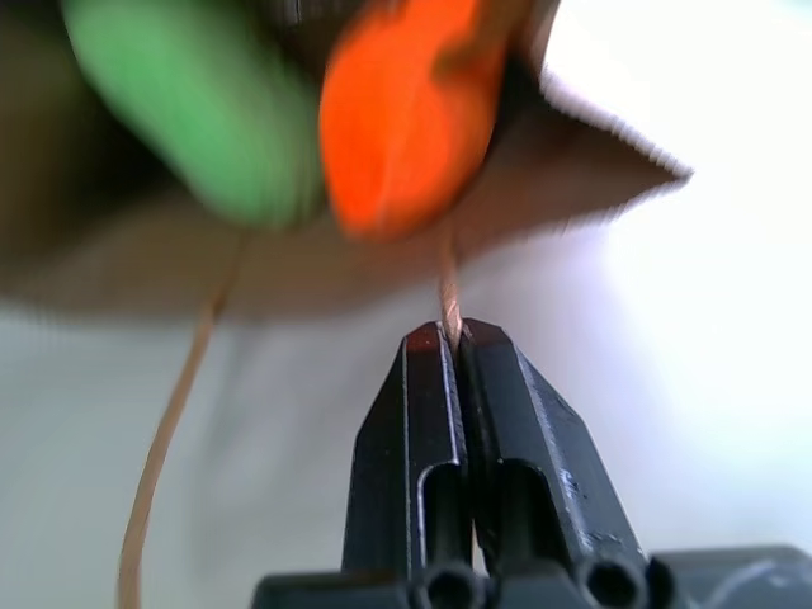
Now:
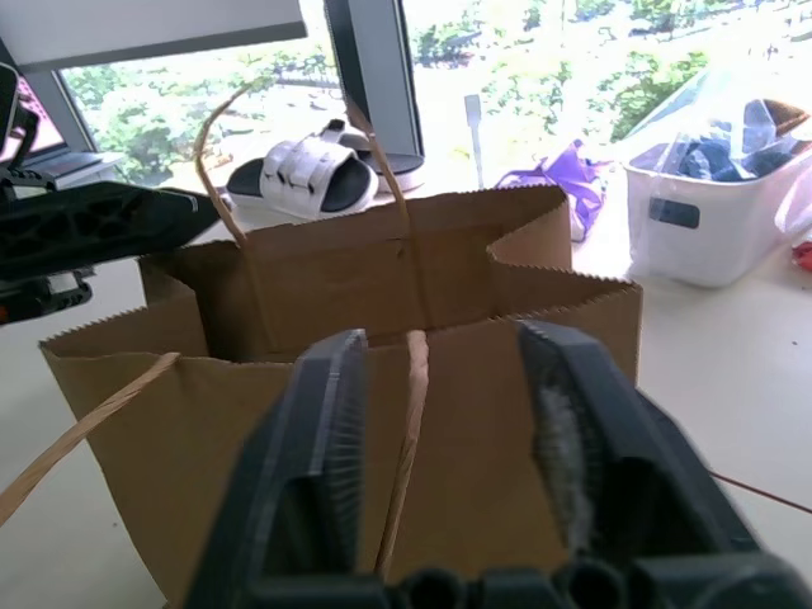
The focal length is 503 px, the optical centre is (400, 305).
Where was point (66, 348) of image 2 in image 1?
out of view
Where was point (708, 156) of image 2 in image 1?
out of view
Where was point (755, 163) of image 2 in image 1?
out of view
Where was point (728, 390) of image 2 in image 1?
out of view
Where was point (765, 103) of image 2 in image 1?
out of view
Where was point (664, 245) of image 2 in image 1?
out of view
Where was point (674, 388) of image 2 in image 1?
out of view
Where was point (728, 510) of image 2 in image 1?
on the gripper
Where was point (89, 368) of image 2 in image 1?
out of view
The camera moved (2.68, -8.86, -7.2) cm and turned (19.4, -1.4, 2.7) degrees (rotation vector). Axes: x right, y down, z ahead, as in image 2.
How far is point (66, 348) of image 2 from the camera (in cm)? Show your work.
In image 1: out of view, so can't triangulate
Depth by eye ≈ 16.1 cm
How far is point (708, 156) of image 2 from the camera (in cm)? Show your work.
In image 1: out of view, so can't triangulate
Depth by eye ≈ 34.9 cm
